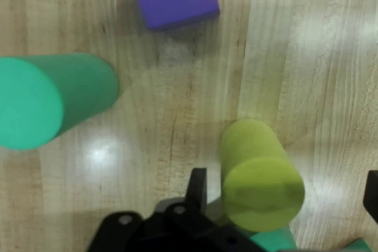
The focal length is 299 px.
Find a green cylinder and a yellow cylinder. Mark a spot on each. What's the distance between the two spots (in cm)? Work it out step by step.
Green cylinder: at (15, 102), depth ~ 11.9 cm
Yellow cylinder: at (261, 191), depth ~ 13.3 cm
Difference in the image plane ~ 10.7 cm
Depth difference = 13.3 - 11.9 = 1.4 cm
Total distance = sqrt(difference in the image plane**2 + depth difference**2) = sqrt(10.7**2 + 1.4**2) = 10.8 cm
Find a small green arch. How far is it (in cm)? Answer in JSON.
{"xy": [276, 239], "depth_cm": 19.0}
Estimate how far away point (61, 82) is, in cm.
12.5
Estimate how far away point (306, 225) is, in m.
0.229
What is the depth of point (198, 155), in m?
0.210
